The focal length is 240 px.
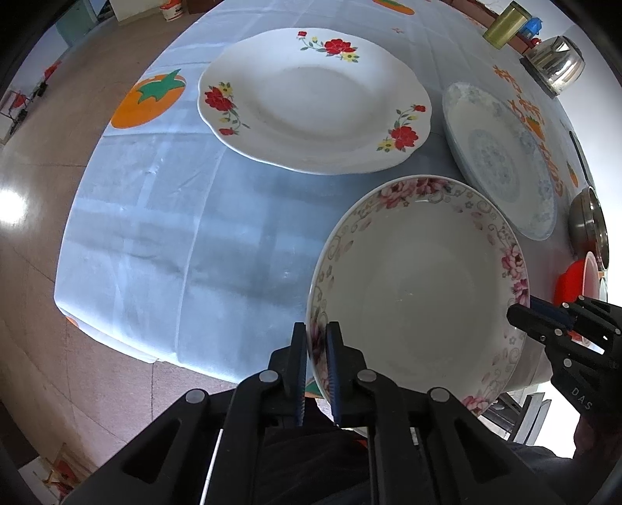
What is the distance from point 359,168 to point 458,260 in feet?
0.326

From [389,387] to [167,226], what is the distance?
15.9 cm

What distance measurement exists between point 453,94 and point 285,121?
16.5 centimetres

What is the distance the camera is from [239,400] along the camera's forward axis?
0.205 ft

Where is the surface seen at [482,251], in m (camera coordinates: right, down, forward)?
(0.129, -0.012, 0.149)

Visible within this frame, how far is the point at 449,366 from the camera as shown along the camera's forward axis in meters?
0.146

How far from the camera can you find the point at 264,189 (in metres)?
0.149

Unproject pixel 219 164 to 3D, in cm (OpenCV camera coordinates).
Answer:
(-6.6, -7.3, 14.8)

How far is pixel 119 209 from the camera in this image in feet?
0.447

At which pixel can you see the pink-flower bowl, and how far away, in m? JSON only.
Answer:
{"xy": [420, 288], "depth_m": 0.149}

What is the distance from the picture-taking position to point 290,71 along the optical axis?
160 millimetres

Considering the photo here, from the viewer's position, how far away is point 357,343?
139 millimetres

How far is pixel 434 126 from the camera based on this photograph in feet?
0.566

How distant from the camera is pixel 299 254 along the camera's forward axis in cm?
14.7

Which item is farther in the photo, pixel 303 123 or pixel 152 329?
pixel 303 123

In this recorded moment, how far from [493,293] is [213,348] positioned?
209mm

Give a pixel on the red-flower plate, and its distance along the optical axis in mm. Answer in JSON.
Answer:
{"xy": [315, 101], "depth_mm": 159}
